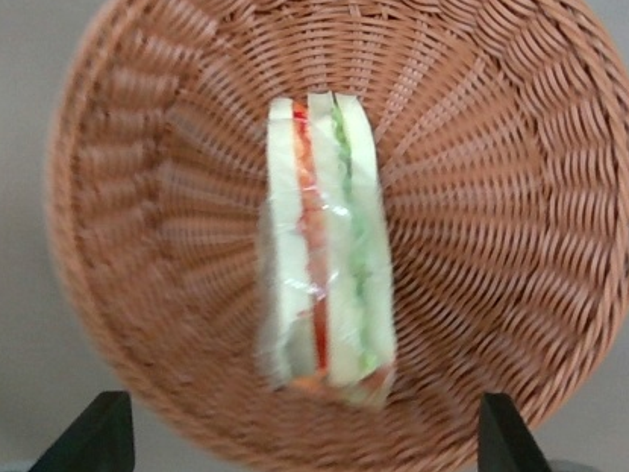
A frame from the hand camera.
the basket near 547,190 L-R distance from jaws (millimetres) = 116 right
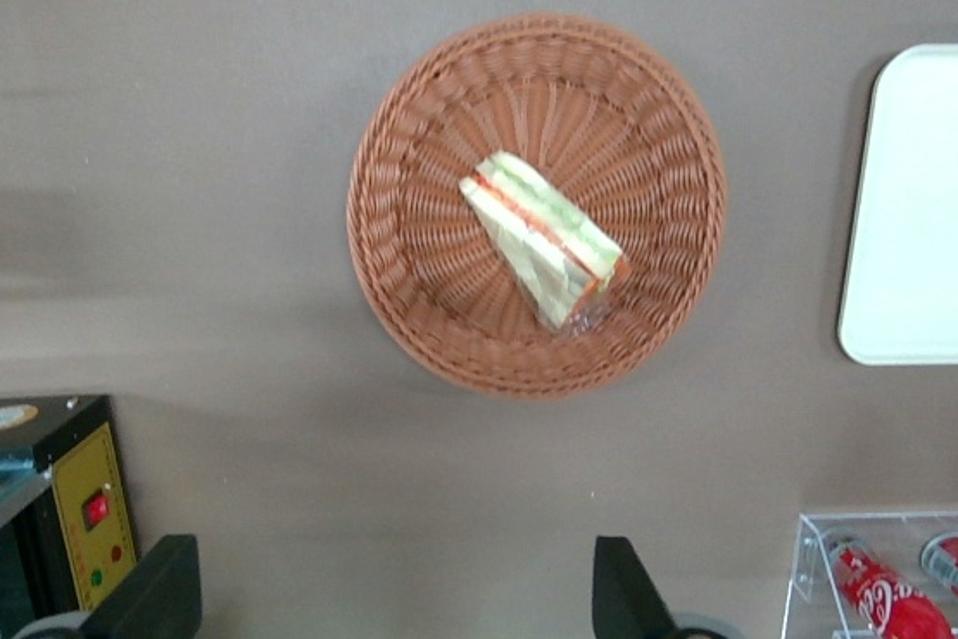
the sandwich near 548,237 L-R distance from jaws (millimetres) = 82 right
